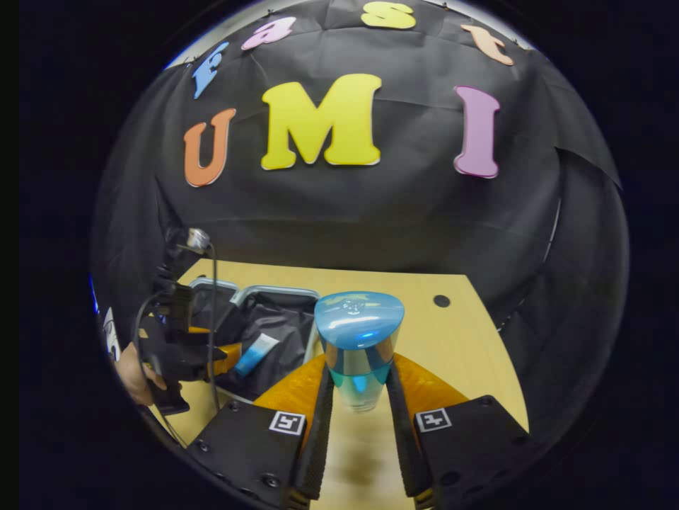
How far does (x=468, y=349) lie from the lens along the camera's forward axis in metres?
0.43

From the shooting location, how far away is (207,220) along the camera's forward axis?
0.78m

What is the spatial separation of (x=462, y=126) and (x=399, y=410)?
748mm

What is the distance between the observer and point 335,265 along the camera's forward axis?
793mm

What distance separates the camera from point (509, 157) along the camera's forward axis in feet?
1.75

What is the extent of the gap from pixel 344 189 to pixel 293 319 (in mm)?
432

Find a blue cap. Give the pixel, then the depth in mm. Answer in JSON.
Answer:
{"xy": [358, 340], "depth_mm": 84}

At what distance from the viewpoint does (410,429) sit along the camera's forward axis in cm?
5.6

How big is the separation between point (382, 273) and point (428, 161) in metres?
0.42

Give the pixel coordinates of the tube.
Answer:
(255,355)

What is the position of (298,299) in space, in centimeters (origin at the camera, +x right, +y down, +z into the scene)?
(-10.4, 12.4, 56.3)

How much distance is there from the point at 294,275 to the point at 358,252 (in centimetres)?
22.4

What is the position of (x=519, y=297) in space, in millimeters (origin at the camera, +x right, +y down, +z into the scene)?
(770, 187, 763)

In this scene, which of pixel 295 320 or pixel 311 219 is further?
pixel 311 219

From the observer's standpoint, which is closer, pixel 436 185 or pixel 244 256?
pixel 436 185

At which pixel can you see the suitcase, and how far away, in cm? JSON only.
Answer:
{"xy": [274, 292], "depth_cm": 56.9}

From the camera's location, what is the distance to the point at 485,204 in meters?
0.62

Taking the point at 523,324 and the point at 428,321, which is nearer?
the point at 428,321

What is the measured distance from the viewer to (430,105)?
1.659 feet

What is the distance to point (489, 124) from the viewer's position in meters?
0.49
